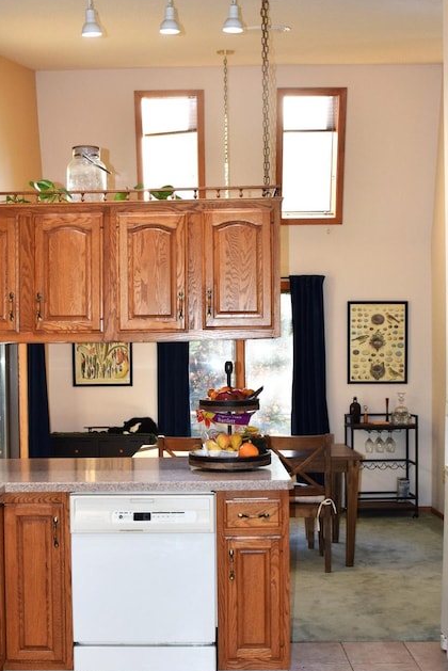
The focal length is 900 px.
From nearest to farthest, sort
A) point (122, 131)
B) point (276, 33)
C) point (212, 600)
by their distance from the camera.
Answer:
1. point (212, 600)
2. point (276, 33)
3. point (122, 131)

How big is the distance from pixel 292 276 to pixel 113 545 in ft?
15.9

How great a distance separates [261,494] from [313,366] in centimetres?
447

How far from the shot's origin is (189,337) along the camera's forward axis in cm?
435

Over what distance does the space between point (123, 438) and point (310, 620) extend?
3429 millimetres

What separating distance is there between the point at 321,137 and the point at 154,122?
4.92 ft

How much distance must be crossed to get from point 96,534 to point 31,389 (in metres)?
3.72

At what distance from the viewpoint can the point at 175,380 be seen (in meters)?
8.38

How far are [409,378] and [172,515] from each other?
497 cm

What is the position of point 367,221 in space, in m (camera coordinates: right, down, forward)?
(1.31, -1.04, 8.41)

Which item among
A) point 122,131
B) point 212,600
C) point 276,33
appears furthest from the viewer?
point 122,131

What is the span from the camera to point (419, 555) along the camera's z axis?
6682 millimetres

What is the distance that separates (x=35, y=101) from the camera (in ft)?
26.1

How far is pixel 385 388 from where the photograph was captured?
8.48 m

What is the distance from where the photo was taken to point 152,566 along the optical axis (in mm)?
3914

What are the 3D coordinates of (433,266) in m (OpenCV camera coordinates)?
(1.91, -0.63, 8.40)

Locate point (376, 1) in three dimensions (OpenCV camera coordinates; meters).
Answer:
(0.92, -2.02, 5.68)

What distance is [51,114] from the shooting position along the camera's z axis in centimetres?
806

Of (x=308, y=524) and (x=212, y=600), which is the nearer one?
(x=212, y=600)

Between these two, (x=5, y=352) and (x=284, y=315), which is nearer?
(x=5, y=352)

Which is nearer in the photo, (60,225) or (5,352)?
(60,225)

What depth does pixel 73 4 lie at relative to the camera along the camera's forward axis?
5511 mm

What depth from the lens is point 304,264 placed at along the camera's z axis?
846 cm
